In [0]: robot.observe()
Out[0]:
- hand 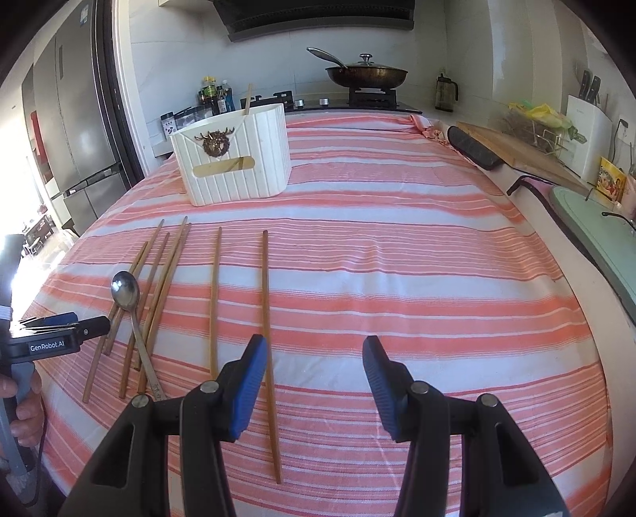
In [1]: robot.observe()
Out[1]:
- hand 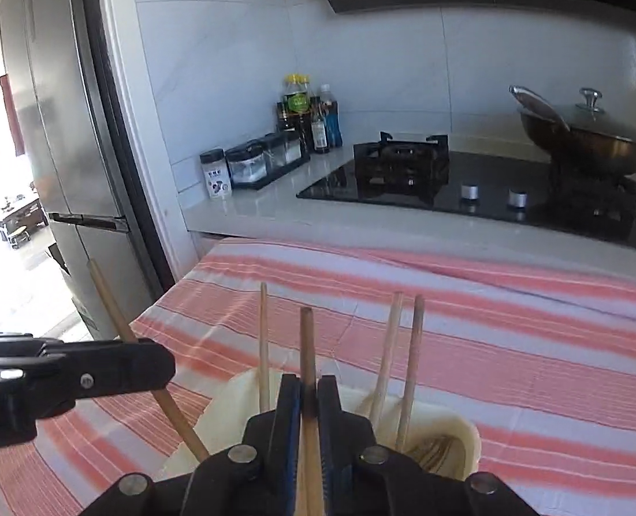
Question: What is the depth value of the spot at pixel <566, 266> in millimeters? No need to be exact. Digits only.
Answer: 396

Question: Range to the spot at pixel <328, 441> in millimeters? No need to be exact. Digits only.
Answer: 83

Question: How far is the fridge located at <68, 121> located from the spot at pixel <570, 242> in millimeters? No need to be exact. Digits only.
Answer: 1150

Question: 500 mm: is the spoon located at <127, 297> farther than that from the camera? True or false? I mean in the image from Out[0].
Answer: false

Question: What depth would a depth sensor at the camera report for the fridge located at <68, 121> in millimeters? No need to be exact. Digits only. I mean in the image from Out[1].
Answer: 742

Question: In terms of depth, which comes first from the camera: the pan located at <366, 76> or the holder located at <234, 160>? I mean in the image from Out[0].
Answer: holder

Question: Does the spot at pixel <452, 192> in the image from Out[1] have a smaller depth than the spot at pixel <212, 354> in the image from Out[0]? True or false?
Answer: false

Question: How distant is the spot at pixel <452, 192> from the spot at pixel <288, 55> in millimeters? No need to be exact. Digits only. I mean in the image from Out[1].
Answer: 723

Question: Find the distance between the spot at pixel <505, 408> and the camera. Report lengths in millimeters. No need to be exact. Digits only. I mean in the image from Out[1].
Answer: 289

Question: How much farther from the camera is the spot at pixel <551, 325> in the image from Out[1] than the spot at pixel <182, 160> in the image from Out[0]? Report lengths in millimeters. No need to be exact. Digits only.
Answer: 86

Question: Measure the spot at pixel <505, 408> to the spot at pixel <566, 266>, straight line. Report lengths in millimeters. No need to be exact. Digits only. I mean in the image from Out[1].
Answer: 231

